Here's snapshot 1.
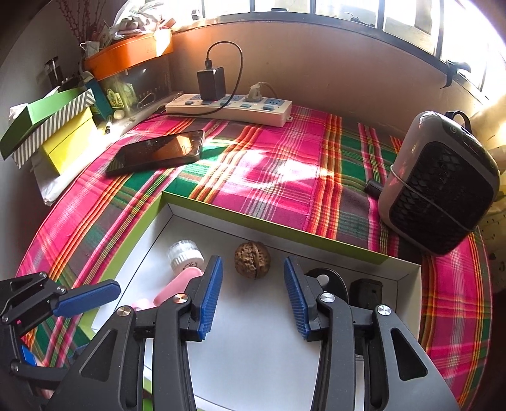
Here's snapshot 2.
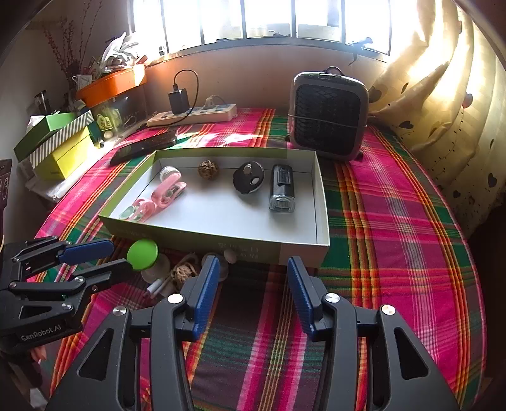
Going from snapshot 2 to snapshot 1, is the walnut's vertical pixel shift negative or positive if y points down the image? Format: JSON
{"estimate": "positive"}

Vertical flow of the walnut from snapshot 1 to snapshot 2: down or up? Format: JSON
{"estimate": "up"}

